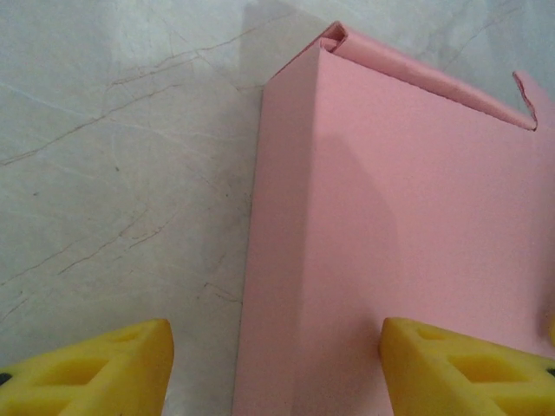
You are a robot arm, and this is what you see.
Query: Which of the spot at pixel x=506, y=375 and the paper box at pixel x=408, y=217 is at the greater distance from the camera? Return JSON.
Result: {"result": "paper box at pixel x=408, y=217"}
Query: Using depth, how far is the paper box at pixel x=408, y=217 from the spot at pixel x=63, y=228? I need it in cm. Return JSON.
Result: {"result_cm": 10.1}
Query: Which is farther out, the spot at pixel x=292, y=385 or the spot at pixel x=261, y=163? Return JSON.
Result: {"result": "spot at pixel x=261, y=163"}
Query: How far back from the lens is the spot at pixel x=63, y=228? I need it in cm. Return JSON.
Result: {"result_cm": 9.3}
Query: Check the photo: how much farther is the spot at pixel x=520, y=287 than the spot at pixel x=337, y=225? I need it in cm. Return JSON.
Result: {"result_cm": 4.4}
